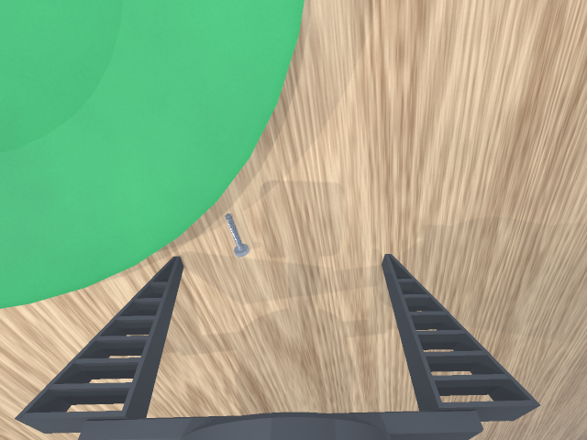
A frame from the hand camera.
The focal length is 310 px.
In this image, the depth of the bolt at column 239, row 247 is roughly 15.1 cm.
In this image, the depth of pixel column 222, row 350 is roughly 19.3 cm.
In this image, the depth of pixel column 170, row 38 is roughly 9.8 cm.
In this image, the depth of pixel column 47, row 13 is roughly 9.1 cm.
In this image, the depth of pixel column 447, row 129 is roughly 15.2 cm.
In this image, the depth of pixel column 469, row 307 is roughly 24.0 cm.
